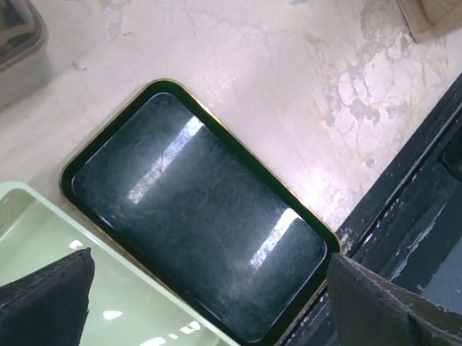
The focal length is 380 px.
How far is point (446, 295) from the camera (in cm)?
53.3
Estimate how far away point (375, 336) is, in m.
0.100
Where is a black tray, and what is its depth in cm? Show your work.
Location: (166, 181)
Edge pixels: (107, 126), (302, 309)
Span in pixels = √((302 - 107)² + (309 - 126)²) = 267 px
True span ≈ 32.1 cm
Distance = focal length × true span / span in pixels = 380 × 32.1 / 267 = 45.7 cm
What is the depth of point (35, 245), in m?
0.410
